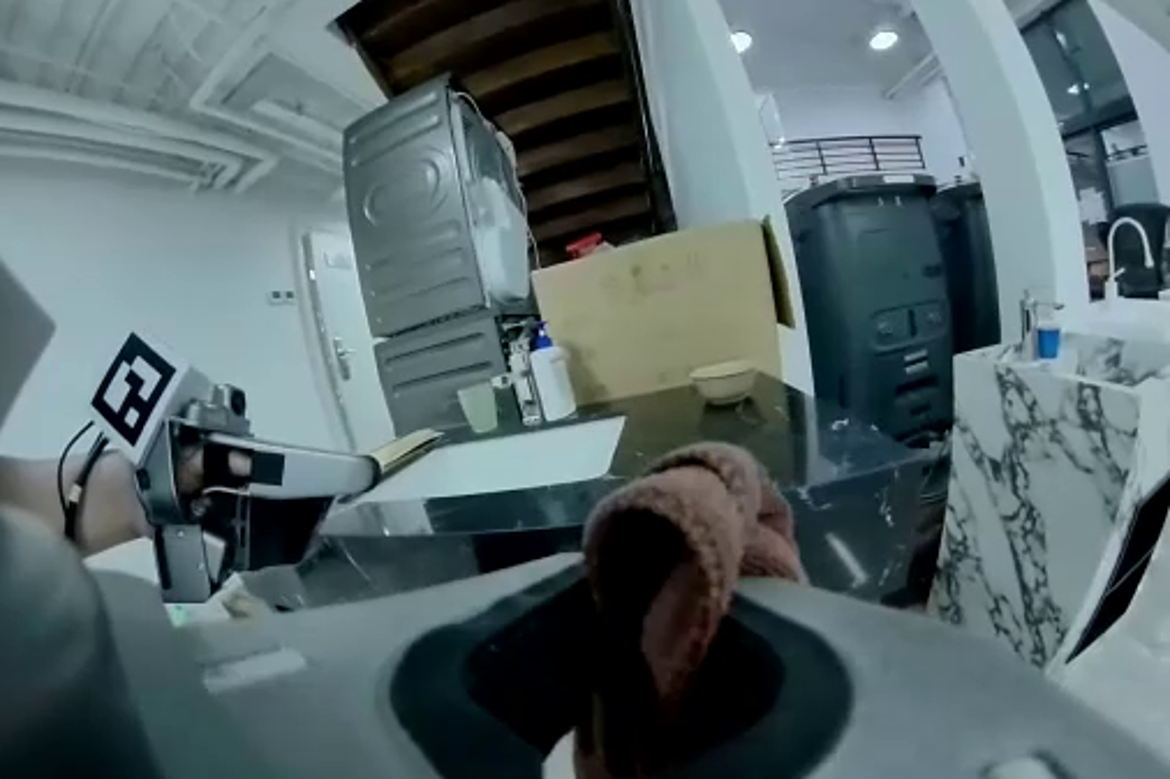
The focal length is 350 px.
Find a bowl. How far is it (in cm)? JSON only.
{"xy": [724, 382], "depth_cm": 53.6}
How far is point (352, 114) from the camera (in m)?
1.543
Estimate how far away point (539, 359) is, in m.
0.681
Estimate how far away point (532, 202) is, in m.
2.183
